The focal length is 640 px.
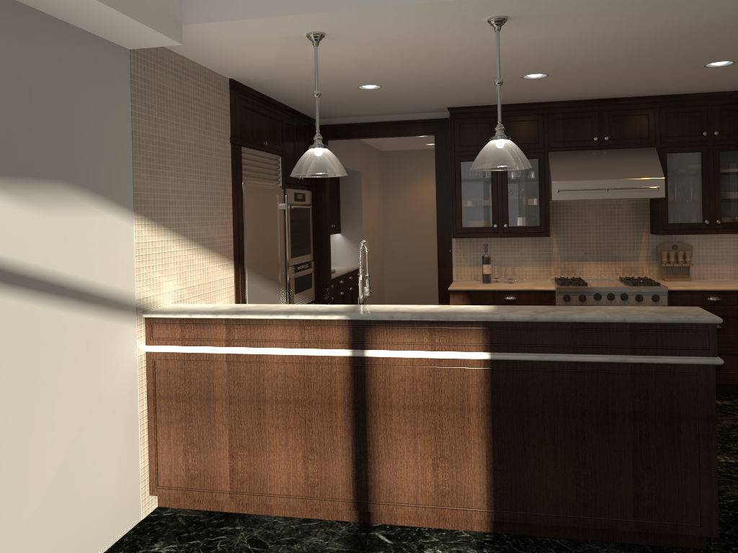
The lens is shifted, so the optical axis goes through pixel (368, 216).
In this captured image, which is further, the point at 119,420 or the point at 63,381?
the point at 119,420

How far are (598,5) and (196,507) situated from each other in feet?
11.0

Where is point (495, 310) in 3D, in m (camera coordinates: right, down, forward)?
(0.63, 0.47, 3.17)

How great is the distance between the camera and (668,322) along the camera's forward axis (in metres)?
2.89

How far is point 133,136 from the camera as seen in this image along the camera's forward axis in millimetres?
3371

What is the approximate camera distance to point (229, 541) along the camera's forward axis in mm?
3124

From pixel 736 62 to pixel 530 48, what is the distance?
166 cm

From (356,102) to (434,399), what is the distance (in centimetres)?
323

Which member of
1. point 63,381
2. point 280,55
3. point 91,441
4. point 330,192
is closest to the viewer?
point 63,381

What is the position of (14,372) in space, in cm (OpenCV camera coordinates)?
(-140, 62, 252)

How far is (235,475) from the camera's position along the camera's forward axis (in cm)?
334

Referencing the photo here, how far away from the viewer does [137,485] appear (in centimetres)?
333

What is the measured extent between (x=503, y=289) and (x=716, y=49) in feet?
8.43

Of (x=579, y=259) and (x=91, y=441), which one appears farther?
(x=579, y=259)

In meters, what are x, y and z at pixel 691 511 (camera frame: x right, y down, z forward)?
(1.47, 1.34, 2.89)

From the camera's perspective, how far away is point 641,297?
537cm

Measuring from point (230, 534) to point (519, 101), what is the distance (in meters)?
4.27

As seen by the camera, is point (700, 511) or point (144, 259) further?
point (144, 259)

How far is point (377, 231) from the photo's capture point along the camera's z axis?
31.5ft

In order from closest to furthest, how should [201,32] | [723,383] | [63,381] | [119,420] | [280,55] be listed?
[63,381], [119,420], [201,32], [280,55], [723,383]

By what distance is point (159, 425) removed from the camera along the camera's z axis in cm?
343

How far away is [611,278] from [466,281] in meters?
1.37

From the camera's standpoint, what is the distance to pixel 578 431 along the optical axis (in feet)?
9.81
